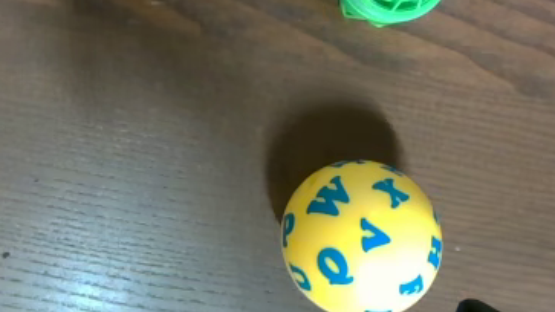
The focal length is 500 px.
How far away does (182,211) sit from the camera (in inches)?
9.14

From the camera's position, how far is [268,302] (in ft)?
0.814

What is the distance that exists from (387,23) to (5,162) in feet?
0.596

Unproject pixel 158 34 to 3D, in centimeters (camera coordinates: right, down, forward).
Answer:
(-5.4, -5.5, 22.0)

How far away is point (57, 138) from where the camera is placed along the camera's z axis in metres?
0.214

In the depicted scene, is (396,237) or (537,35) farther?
(537,35)

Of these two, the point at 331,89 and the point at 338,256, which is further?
the point at 331,89

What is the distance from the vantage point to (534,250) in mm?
280

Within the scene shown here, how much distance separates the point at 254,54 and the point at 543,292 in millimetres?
199

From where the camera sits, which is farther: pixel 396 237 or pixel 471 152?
pixel 471 152

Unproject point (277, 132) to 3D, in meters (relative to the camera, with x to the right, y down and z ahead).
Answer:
(-0.001, -0.011, 0.239)

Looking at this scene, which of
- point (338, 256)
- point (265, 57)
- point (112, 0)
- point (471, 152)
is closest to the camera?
point (338, 256)

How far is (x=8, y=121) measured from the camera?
0.208 m

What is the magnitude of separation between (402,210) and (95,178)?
0.133 m

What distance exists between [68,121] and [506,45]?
216 mm

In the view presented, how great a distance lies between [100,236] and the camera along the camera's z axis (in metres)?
0.223

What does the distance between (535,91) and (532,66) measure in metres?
0.012

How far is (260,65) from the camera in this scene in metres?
0.234

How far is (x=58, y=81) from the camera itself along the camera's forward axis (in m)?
0.211

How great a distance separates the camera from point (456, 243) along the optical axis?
269 mm

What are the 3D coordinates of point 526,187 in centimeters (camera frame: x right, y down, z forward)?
(12.6, 1.6, 27.5)

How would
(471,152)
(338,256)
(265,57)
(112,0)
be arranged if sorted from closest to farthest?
(338,256)
(112,0)
(265,57)
(471,152)

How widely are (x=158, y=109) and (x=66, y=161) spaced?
0.159ft
